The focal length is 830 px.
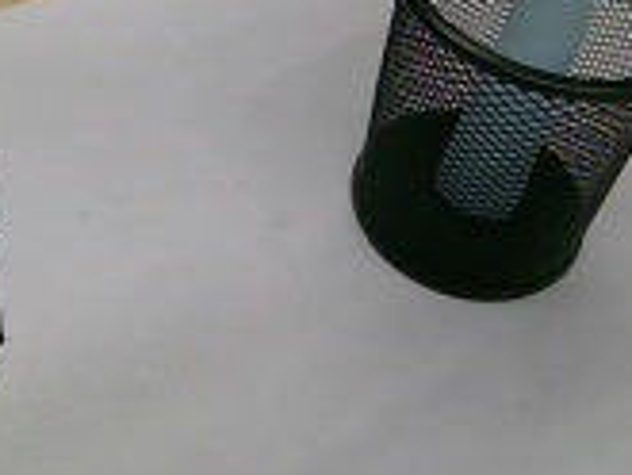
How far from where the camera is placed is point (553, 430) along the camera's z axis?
0.249 m

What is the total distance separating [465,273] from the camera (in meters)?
0.266

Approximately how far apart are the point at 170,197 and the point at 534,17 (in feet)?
0.436

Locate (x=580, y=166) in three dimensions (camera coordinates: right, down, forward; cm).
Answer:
(7.2, -1.9, 22.4)

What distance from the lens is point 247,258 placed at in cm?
27.3

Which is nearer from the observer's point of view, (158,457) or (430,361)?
(158,457)

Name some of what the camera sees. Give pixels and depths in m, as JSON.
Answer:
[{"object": "brush handle", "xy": [538, 9], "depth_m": 0.224}]

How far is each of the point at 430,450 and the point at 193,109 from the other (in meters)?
0.150

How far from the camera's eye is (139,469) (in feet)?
0.748

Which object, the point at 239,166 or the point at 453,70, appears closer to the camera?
the point at 453,70

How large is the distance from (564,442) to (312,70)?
0.552 feet

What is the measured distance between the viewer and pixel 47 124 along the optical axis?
0.974 feet

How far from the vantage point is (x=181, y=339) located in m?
0.253

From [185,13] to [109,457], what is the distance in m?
0.189

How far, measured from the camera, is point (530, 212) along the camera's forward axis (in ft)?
0.790

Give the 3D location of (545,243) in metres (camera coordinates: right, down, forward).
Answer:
(0.071, 0.002, 0.256)

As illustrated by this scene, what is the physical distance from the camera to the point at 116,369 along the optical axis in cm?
24.4
